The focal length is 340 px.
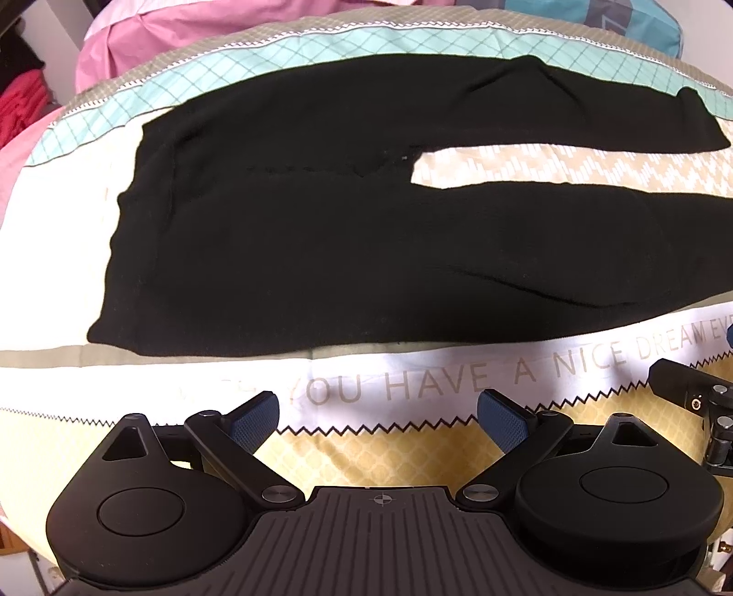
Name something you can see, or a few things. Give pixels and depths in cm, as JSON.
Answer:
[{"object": "patterned bedspread", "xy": [412, 380], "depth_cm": 20.7}]

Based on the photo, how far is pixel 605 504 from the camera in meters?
0.047

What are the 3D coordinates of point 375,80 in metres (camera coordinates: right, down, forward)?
(-0.003, -0.220, 0.275)

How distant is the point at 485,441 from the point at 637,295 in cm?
15.2

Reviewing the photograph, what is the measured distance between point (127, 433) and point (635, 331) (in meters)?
0.295

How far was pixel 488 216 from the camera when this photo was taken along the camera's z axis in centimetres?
21.4

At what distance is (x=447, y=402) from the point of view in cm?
20.1

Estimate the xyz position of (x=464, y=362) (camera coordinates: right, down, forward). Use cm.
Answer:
(5.4, 3.3, 20.9)

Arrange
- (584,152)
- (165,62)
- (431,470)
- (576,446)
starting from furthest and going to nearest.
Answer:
(165,62)
(584,152)
(431,470)
(576,446)

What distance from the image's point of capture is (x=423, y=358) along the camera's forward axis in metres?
0.211

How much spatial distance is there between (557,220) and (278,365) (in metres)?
0.213

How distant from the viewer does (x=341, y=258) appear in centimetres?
22.6

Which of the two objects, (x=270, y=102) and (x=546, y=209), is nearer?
(x=546, y=209)

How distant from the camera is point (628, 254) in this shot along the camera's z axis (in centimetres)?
19.7

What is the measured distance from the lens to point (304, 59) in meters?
0.293

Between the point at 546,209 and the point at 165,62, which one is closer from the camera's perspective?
the point at 546,209

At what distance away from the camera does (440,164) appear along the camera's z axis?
0.260m

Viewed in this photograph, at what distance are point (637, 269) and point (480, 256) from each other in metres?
0.123
